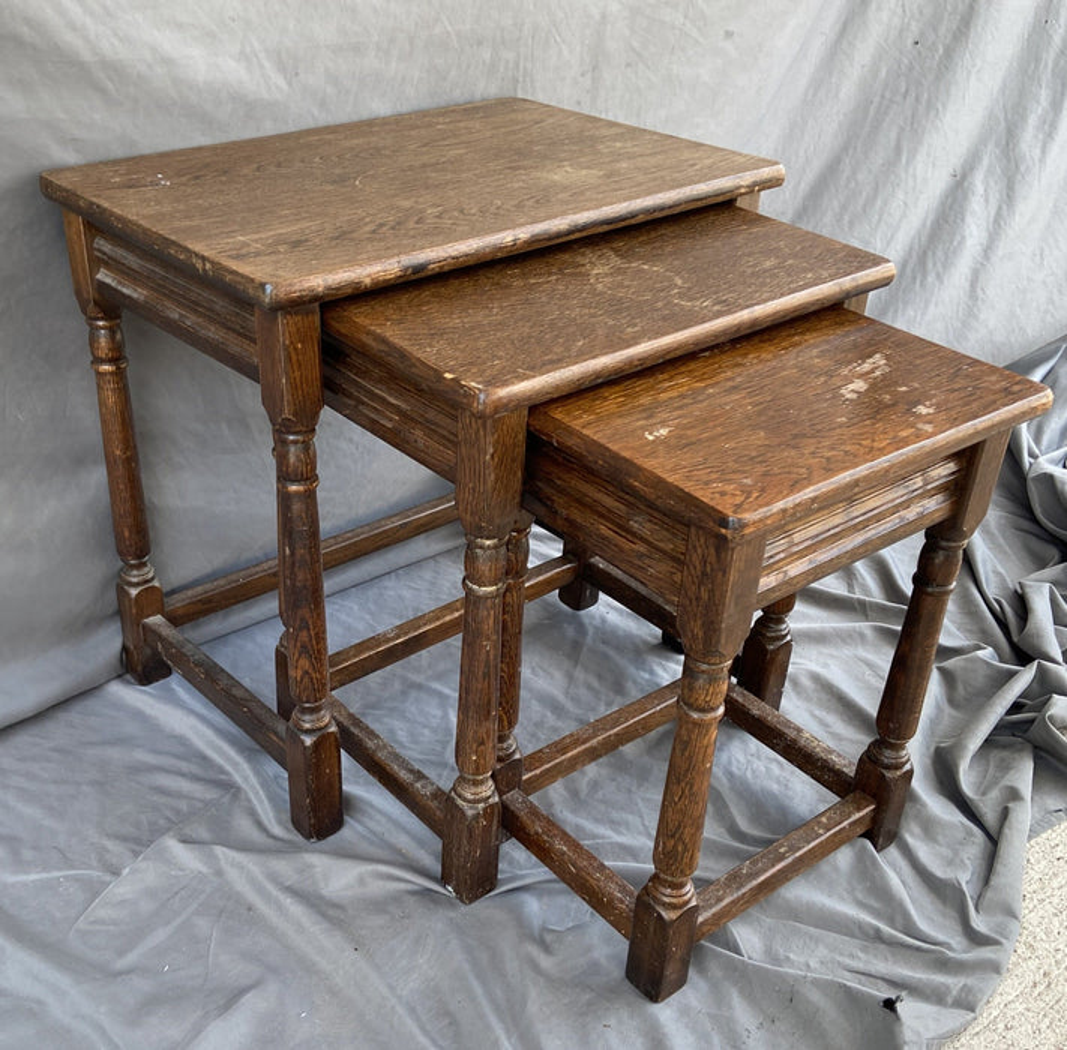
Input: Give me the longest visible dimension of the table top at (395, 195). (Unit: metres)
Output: 0.57
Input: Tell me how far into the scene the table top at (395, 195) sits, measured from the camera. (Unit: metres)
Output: 1.53
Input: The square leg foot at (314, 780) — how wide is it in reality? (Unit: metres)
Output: 0.04
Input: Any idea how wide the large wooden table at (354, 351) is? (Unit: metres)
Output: 0.52
